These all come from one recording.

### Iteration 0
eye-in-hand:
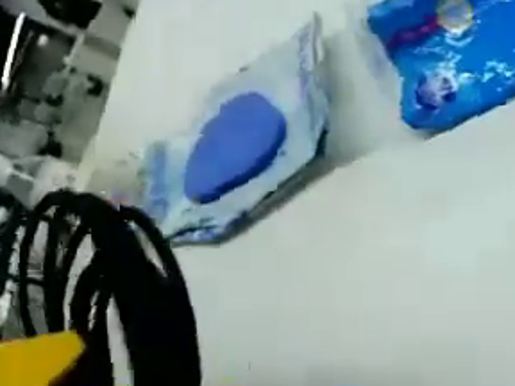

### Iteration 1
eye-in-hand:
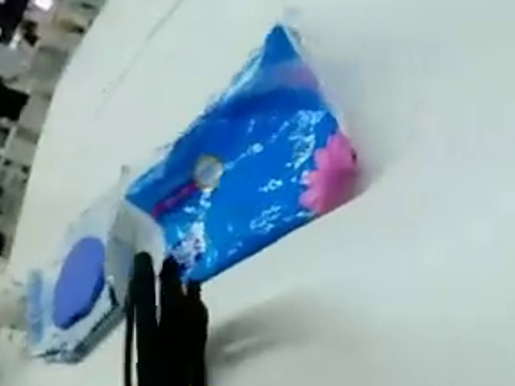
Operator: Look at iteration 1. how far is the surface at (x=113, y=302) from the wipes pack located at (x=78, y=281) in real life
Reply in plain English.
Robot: Straight-line distance, the wipes pack located at (x=78, y=281) to the surface at (x=113, y=302): 8.8 cm.
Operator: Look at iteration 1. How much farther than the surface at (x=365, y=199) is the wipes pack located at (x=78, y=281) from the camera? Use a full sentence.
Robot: The extra depth of the wipes pack located at (x=78, y=281) over the surface at (x=365, y=199) is 15.3 cm.
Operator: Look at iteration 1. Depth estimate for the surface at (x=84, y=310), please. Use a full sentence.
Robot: In camera coordinates, the surface at (x=84, y=310) has a depth of 26.9 cm.
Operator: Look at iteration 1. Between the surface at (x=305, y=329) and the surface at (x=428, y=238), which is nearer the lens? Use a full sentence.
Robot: Depth-wise, of the surface at (x=428, y=238) and the surface at (x=305, y=329), the nearer is the surface at (x=428, y=238).
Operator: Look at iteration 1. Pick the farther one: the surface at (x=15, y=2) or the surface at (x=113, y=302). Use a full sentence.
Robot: Out of the surface at (x=15, y=2) and the surface at (x=113, y=302), the one further from the camera is the surface at (x=15, y=2).
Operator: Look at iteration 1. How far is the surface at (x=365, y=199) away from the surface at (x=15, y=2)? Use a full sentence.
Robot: The surface at (x=15, y=2) lies at a distance from the surface at (x=365, y=199) of about 398.6 cm.
